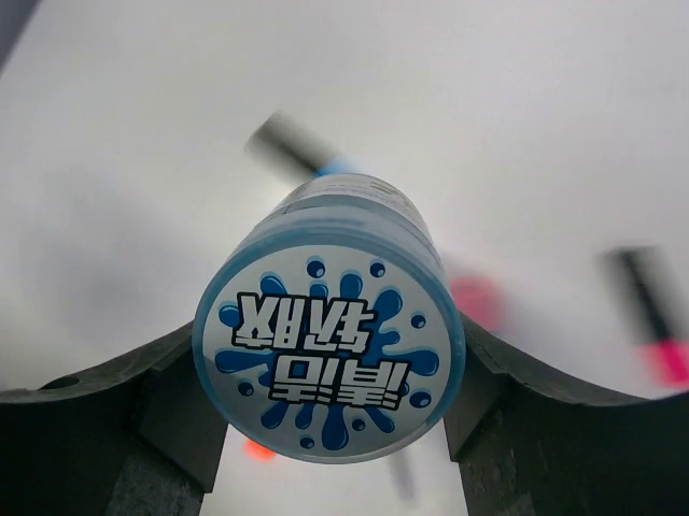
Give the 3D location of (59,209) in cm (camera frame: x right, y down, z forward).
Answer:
(-29.6, -4.6, 42.0)

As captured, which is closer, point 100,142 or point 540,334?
point 540,334

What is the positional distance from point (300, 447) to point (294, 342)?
3.0cm

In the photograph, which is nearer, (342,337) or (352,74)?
(342,337)

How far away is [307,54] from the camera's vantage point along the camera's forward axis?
14.93 inches

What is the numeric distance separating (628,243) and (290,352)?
320 millimetres

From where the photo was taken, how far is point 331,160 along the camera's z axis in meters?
0.37

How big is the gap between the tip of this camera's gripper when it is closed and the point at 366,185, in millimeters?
44

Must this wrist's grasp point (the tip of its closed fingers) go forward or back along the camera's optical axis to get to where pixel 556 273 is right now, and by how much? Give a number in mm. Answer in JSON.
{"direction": "forward", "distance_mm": 181}

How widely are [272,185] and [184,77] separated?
0.14 metres

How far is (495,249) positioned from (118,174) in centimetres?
35.8

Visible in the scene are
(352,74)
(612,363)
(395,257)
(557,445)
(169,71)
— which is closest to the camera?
(557,445)

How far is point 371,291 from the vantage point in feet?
0.29

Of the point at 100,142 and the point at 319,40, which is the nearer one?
the point at 319,40

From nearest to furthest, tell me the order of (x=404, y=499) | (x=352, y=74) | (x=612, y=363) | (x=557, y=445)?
(x=557, y=445) → (x=612, y=363) → (x=404, y=499) → (x=352, y=74)

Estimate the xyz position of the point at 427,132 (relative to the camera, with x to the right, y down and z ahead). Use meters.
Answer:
(0.062, -0.103, 0.355)

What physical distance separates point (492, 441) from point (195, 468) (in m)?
0.07

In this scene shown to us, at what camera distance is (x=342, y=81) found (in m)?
0.37

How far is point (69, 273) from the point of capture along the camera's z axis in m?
0.41

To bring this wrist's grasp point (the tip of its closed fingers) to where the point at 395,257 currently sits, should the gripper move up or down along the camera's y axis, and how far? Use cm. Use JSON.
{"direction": "up", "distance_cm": 1.9}

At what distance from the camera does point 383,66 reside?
36.5 cm

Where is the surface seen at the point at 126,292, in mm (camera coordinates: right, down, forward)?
(-217, 36, 400)

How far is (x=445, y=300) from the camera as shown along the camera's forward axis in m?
0.09

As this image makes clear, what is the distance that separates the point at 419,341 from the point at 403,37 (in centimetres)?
34.3

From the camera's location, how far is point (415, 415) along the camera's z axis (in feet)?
0.32

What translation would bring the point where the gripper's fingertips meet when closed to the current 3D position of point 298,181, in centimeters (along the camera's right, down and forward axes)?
(-4.3, -8.4, 22.4)

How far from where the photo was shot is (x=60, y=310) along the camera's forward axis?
41.3cm
